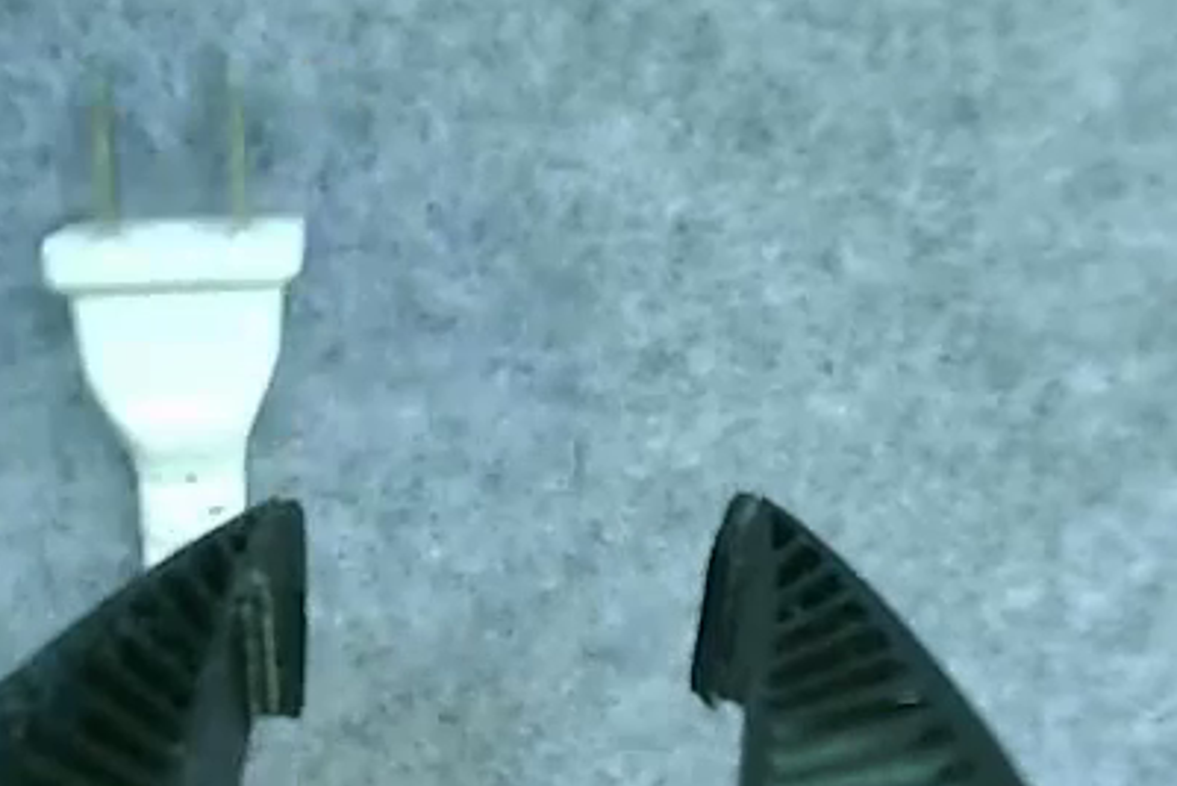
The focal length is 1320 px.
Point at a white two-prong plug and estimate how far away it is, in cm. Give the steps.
Pixel: (172, 295)
Edge pixels: (76, 350), (295, 273)
Apparent size = √((295 - 76)² + (350 - 273)²) = 232 px
Actual size ≈ 2.4 cm
Distance from the camera = focal length × actual size / apparent size = 1320 × 2.4 / 232 = 13.7 cm
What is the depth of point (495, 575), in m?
0.147
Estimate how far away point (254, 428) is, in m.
0.140
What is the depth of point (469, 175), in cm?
13.4
